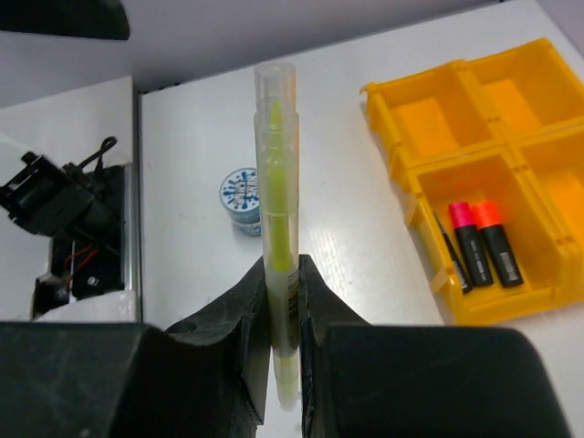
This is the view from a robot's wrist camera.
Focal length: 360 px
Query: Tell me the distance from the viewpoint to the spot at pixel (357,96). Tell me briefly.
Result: The spot at pixel (357,96) sits about 56.2 centimetres away.
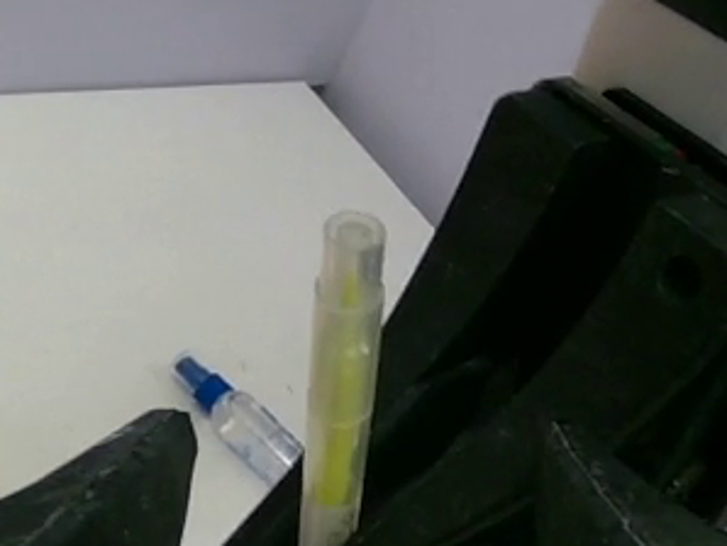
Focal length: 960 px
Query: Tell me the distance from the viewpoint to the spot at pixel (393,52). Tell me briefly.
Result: The spot at pixel (393,52) sits about 96.1 centimetres away.
